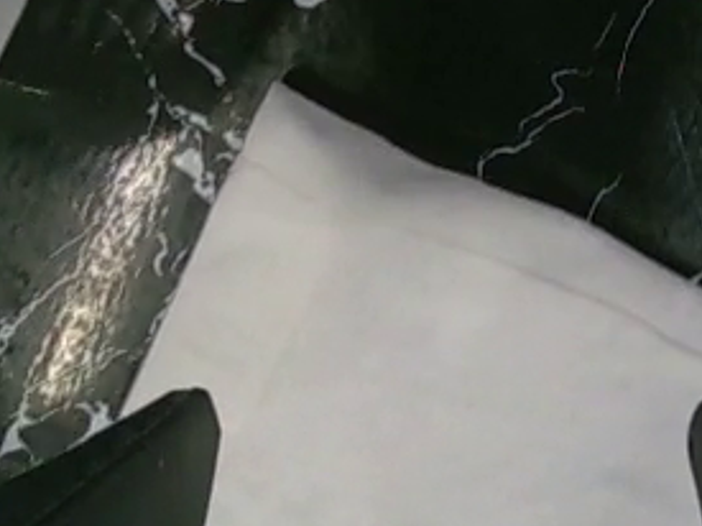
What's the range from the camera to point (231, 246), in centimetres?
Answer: 21.7 centimetres
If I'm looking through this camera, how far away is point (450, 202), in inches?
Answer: 8.2 inches
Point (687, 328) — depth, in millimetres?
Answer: 212 millimetres
